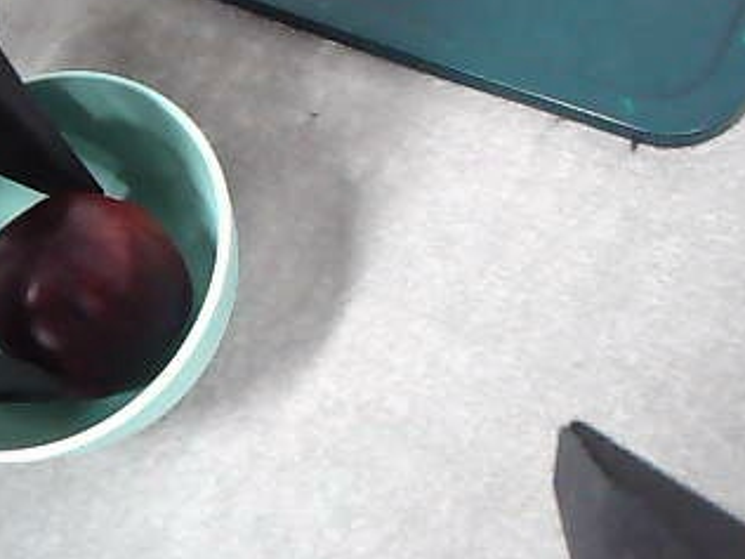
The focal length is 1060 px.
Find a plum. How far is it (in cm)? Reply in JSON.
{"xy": [83, 279], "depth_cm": 29.8}
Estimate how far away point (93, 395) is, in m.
0.312
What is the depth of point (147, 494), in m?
0.328
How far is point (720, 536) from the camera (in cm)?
9.3
